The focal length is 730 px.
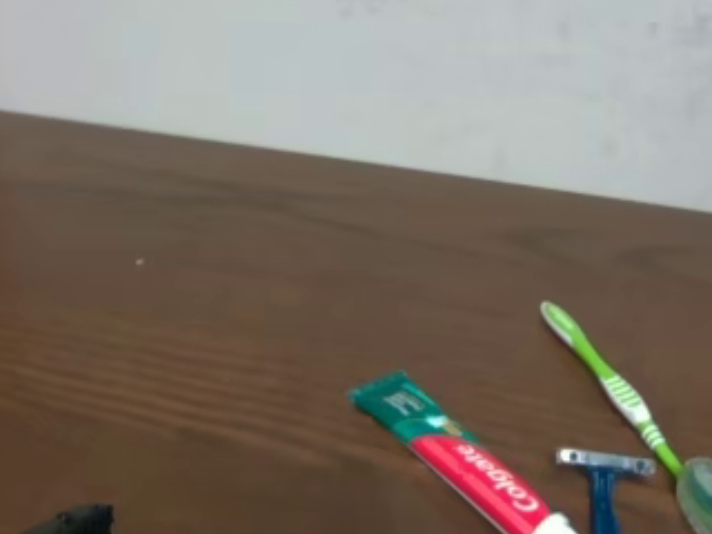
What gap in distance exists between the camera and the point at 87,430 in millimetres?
353

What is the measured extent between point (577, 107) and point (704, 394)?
28.1 centimetres

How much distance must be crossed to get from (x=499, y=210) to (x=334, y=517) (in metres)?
0.329

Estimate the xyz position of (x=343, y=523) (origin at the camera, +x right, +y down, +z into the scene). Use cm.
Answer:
(-0.4, 10.7, 30.2)

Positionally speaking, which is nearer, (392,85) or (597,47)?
(597,47)

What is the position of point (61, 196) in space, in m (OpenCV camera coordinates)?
(-0.217, -0.052, 0.573)

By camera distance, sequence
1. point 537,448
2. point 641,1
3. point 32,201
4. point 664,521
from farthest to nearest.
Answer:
point 32,201 > point 641,1 > point 537,448 > point 664,521

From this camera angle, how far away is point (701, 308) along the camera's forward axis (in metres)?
0.449

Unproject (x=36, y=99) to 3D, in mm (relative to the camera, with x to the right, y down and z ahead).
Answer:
(-291, -155, 710)

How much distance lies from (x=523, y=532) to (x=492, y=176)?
1.294 feet

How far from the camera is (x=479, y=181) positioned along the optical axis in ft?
2.043

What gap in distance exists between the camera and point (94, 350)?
1.333 ft

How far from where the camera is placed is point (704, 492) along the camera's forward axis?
295 millimetres

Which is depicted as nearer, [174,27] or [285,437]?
[285,437]

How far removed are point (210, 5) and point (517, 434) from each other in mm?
448

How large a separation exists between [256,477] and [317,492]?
28 mm

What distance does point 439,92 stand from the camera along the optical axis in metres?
0.598

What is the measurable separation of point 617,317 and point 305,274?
0.661 feet

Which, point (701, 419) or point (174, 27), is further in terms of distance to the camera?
point (174, 27)

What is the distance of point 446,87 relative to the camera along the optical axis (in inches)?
23.40

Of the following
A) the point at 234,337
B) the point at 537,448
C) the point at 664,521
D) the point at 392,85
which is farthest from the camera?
the point at 392,85

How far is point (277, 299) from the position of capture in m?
0.453

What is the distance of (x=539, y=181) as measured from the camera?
0.612m
